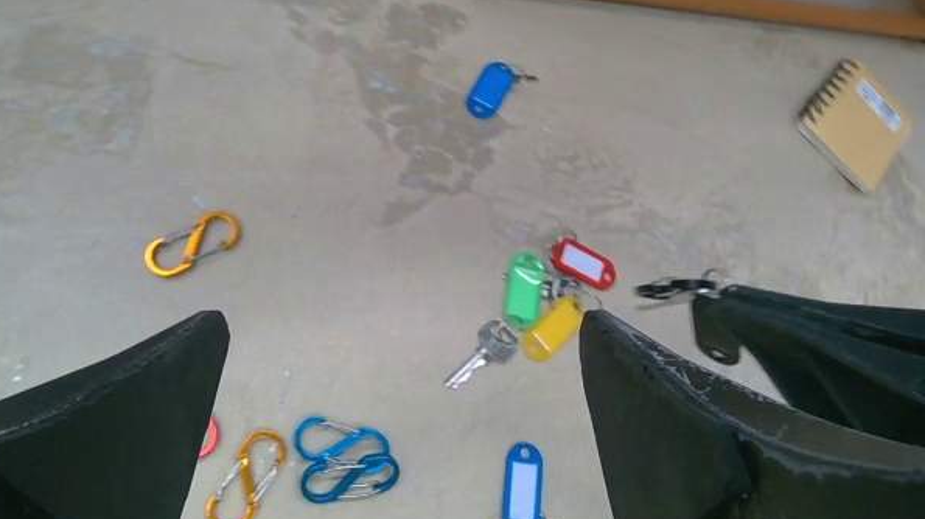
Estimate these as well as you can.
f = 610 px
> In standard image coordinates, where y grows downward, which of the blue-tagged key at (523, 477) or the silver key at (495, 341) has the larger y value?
the blue-tagged key
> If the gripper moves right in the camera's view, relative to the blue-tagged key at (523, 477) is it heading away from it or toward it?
toward it
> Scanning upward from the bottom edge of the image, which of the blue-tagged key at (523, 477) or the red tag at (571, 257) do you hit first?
the blue-tagged key
